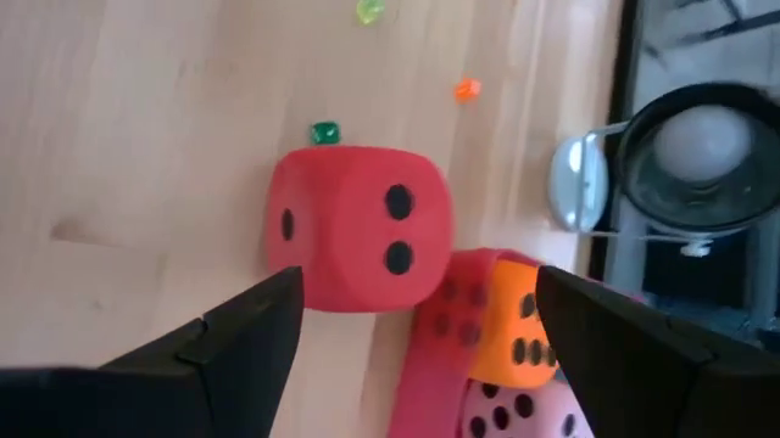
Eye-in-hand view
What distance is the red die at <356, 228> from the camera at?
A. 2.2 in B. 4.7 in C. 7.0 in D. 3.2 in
C. 7.0 in
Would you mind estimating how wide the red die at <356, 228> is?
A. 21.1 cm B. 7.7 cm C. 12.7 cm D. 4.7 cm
B. 7.7 cm
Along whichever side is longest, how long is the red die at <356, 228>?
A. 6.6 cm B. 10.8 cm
B. 10.8 cm
